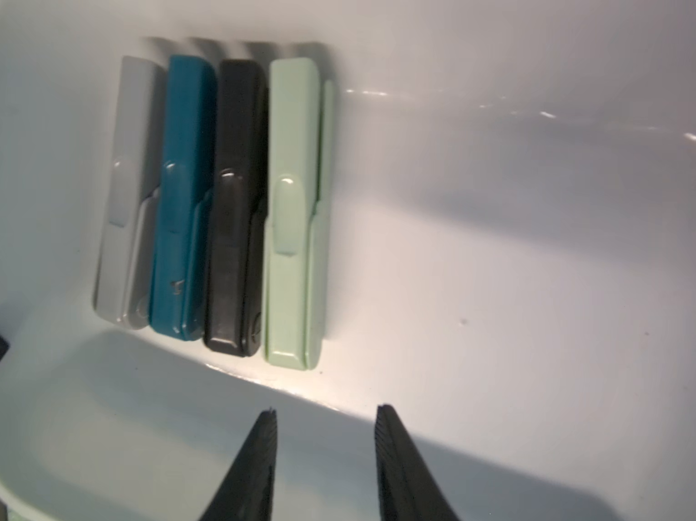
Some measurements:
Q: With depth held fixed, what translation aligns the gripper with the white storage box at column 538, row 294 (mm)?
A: right by 107 / up by 9
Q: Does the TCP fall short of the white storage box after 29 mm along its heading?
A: Yes
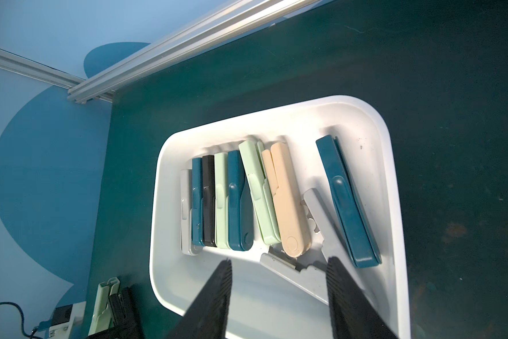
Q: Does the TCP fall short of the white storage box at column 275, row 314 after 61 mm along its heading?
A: Yes
